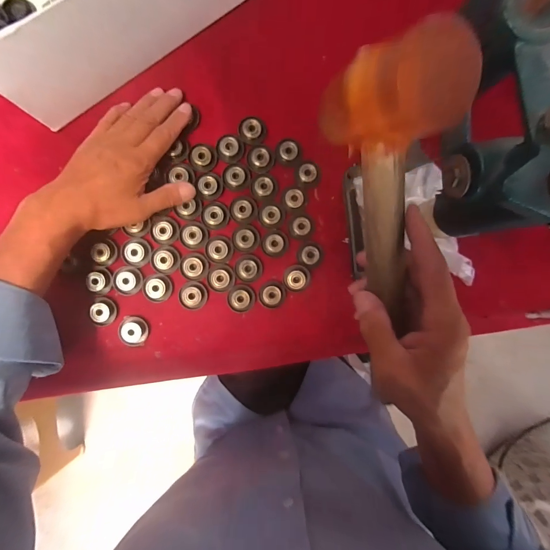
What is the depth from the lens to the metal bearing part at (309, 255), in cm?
36.5
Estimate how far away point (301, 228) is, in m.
0.357
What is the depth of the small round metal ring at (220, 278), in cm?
35.8
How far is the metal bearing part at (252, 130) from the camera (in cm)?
35.8
